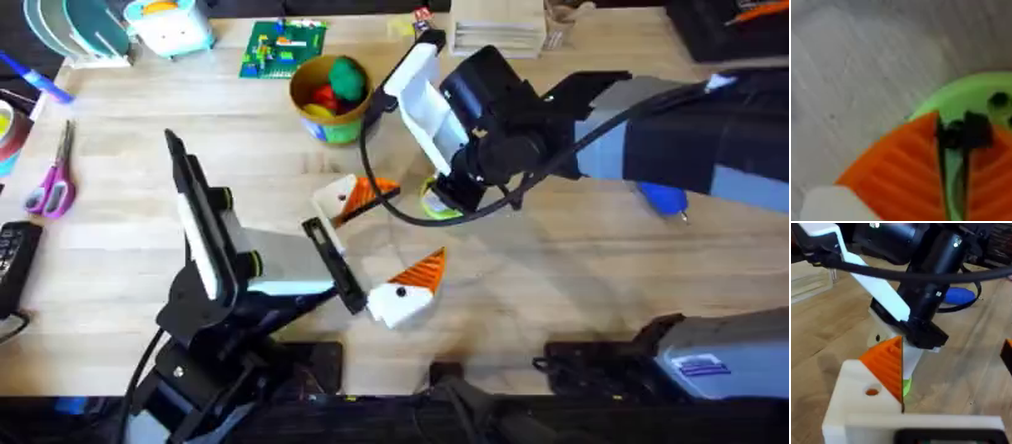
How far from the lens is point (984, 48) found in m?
0.22

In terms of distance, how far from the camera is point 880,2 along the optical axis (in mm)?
223

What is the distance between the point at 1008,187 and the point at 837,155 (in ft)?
0.32

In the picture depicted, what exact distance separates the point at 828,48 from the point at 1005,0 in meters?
0.07

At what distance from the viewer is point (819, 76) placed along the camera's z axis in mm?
229

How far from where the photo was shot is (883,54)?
0.23m

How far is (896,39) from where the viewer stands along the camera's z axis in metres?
0.23

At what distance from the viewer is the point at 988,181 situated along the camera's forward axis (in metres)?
0.16

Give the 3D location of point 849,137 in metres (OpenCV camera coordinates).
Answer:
(-0.022, 0.011, 0.233)

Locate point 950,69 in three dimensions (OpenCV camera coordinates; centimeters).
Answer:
(2.1, -1.7, 22.5)

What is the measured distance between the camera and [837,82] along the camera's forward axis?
0.23 meters

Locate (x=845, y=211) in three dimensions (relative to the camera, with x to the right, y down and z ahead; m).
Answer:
(-0.014, 0.026, 0.142)

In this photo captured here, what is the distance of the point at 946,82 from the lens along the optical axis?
0.23 m

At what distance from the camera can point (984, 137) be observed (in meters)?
0.17
